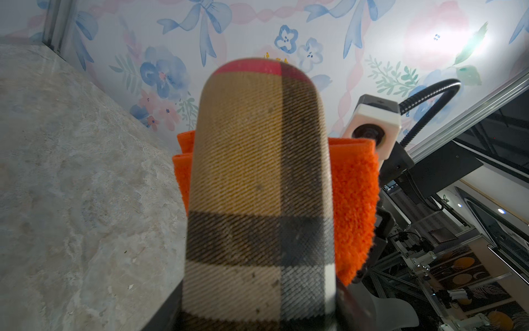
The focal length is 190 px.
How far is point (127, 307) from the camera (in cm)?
30.6
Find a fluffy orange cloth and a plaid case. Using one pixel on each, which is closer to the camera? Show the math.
Fluffy orange cloth: at (353, 156), depth ≈ 9.3 cm
Plaid case: at (259, 278), depth ≈ 6.1 cm
Depths: 6.1 < 9.3
Closer: plaid case
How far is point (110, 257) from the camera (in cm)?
32.8
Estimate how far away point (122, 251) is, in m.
0.346
